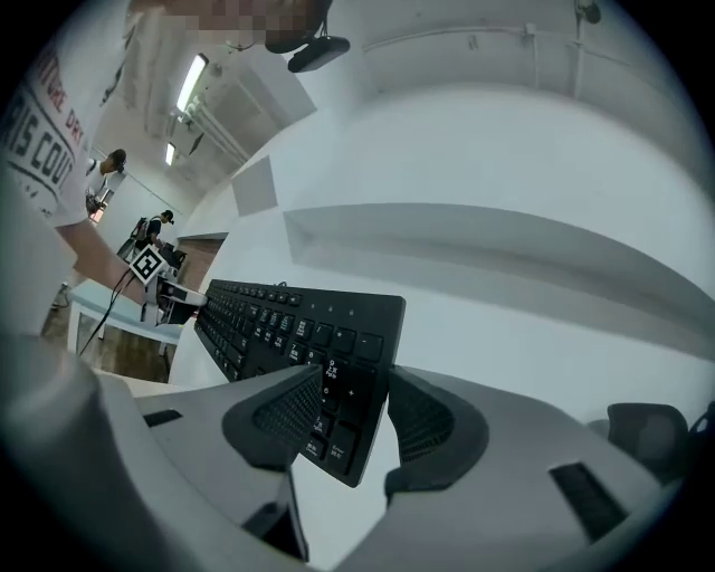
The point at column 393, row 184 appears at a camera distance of 0.41m.
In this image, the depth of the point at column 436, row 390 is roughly 0.07m.
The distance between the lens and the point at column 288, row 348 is 0.12m.
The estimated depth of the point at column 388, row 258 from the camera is 0.53m.
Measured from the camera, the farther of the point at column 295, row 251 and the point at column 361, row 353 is the point at column 295, row 251.
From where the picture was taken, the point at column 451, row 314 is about 0.39m away.
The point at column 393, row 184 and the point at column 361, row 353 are 0.44m apart.
